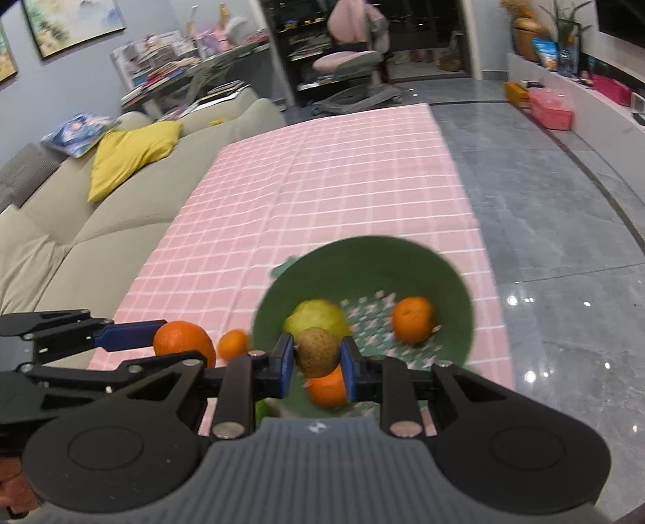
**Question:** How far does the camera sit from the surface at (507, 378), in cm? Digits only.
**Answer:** 24.1

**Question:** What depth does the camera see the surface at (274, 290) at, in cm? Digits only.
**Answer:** 30.2

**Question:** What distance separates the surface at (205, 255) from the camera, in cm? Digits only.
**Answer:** 51.6

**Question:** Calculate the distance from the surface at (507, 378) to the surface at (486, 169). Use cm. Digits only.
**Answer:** 118.9

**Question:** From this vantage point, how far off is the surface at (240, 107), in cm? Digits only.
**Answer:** 125.6

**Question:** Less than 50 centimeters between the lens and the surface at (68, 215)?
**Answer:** no

